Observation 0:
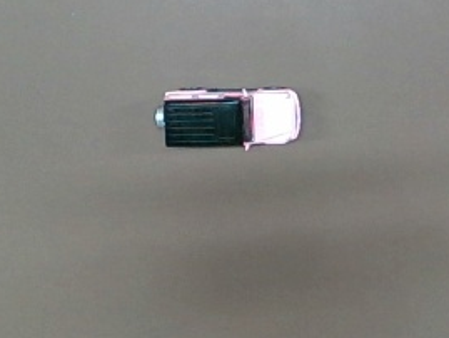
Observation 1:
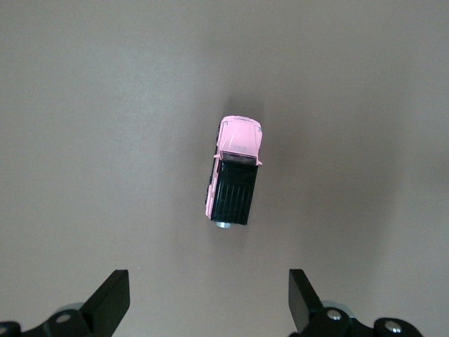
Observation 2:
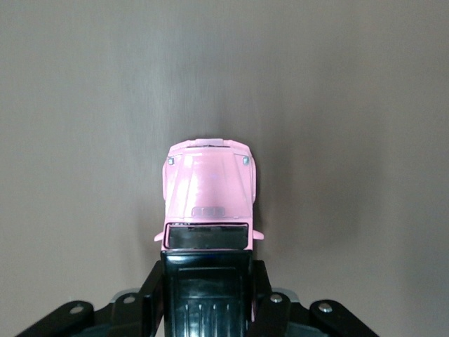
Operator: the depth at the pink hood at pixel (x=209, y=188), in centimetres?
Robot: 13.4 centimeters
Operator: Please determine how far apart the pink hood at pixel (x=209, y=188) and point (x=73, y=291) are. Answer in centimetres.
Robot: 12.1 centimeters
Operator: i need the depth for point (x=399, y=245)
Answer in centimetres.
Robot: 17.3 centimeters
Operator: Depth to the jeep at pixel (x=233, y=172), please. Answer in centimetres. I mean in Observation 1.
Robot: 30.0 centimeters
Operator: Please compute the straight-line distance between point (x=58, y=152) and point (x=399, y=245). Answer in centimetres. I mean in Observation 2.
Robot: 22.1 centimeters
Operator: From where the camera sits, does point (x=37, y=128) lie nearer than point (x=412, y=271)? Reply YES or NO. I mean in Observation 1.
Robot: YES
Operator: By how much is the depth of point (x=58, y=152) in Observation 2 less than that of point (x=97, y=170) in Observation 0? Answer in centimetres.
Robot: 49.0 centimeters
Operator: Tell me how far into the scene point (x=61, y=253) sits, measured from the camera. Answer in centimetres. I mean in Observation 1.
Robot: 33.8 centimeters
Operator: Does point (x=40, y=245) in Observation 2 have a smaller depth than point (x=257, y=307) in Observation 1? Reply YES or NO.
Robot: YES
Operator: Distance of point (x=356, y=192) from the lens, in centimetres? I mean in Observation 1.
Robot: 37.1 centimeters
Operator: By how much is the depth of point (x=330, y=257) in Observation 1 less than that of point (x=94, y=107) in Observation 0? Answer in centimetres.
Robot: 25.7 centimeters
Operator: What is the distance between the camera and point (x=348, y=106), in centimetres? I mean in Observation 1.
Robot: 35.0 centimeters
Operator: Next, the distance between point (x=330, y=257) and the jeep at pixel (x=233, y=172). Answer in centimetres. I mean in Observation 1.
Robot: 20.2 centimeters
